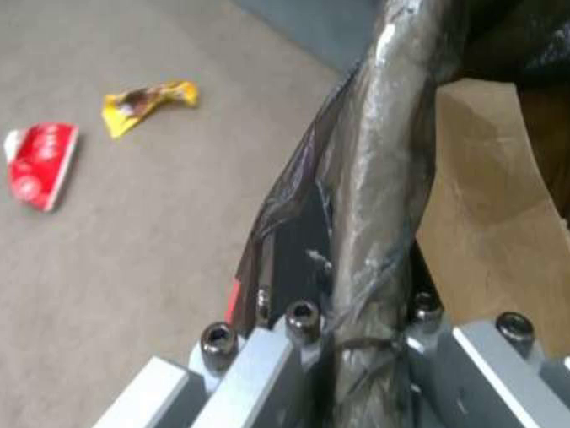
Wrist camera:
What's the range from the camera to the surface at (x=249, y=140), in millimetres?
Its depth is about 746 mm.
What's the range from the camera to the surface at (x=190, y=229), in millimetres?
Its depth is about 658 mm.
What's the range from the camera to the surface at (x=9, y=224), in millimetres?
Its depth is about 725 mm.
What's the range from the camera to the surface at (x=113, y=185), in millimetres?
Its depth is about 736 mm.
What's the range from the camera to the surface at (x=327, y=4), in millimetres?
Its depth is about 739 mm.
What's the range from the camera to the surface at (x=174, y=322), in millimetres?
Its depth is about 575 mm.
